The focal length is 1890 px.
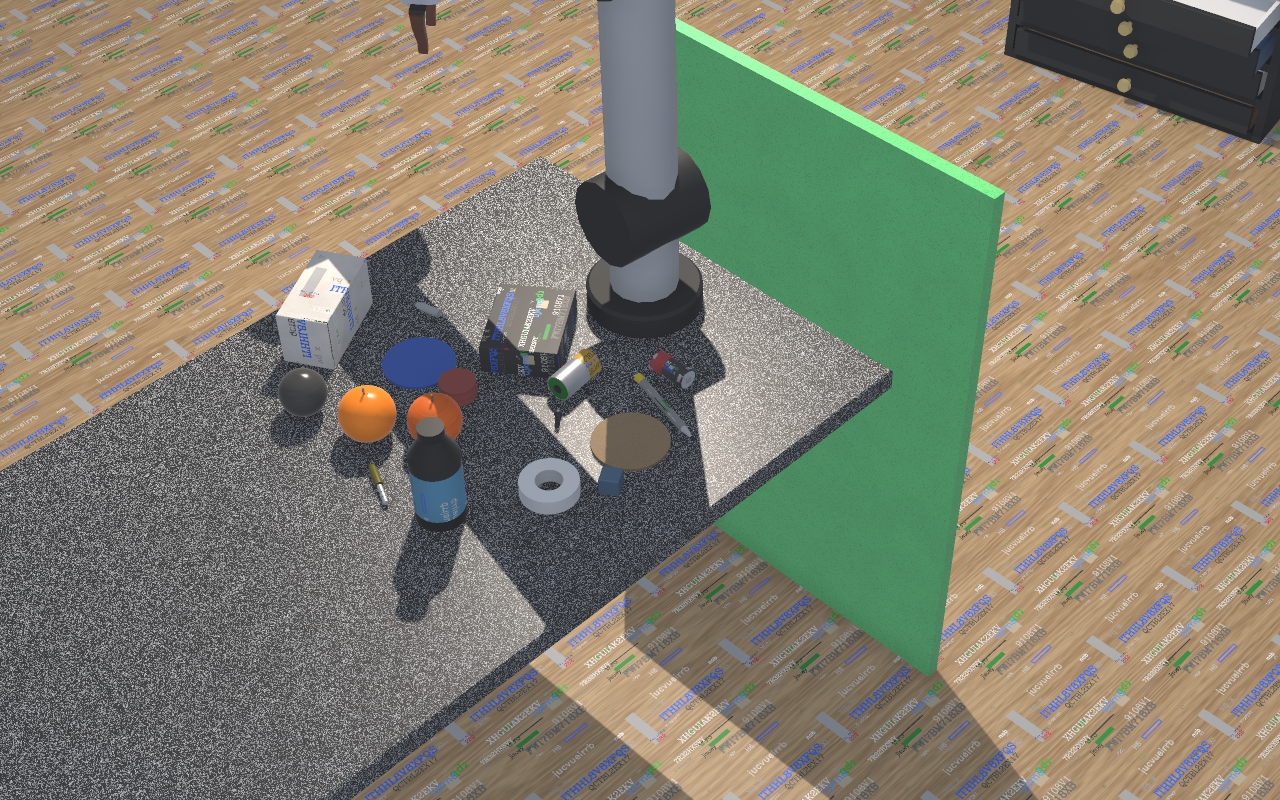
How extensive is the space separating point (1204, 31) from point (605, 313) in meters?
1.751

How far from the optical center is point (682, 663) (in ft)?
9.283

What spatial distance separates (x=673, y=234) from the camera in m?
2.221

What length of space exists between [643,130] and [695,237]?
561mm

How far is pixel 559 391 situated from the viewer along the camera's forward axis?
2206mm

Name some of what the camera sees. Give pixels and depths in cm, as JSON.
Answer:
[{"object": "pen", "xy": [662, 404], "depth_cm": 219.4}, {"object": "coaster", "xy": [630, 441], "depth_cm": 216.0}]

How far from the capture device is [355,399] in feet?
7.009

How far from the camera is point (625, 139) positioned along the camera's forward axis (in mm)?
2128

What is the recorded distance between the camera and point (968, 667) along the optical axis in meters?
2.814

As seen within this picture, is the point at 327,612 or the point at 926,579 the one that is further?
the point at 926,579

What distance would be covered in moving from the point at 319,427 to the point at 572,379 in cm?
29.8

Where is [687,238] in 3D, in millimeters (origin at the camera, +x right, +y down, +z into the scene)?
(67, -229, 2683)

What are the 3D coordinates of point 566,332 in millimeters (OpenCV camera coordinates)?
(-88, -81, 2260)

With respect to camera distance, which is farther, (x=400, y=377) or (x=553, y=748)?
(x=553, y=748)

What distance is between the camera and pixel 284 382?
7.132ft

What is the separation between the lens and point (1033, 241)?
3536 millimetres

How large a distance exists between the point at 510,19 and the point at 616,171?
2050 mm
